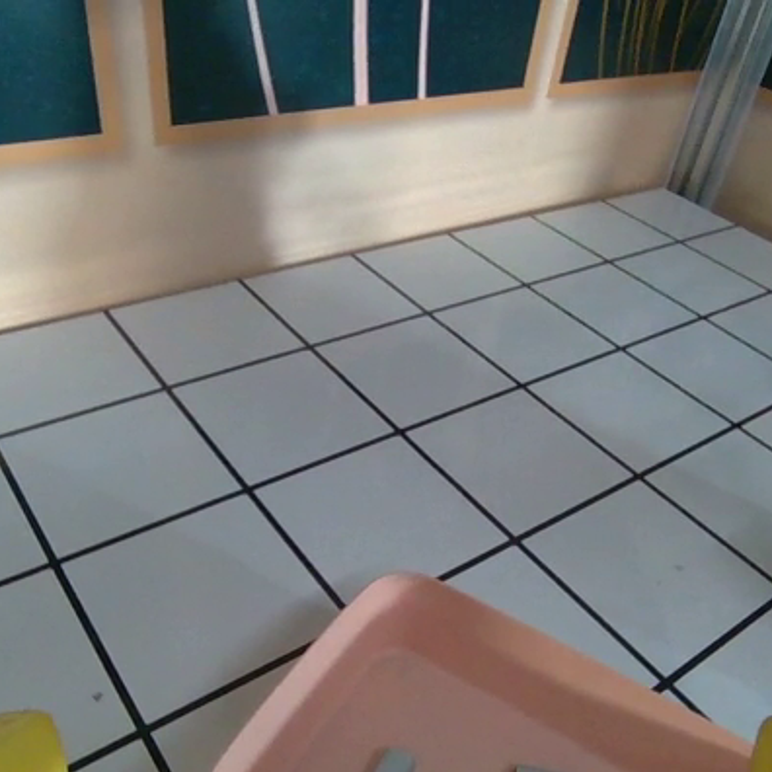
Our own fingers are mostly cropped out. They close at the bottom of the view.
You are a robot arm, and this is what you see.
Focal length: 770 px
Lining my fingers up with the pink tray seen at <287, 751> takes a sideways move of 1.7 in left.
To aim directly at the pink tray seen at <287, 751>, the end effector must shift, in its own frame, down.
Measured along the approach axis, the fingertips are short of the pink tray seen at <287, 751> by 5.7 in.
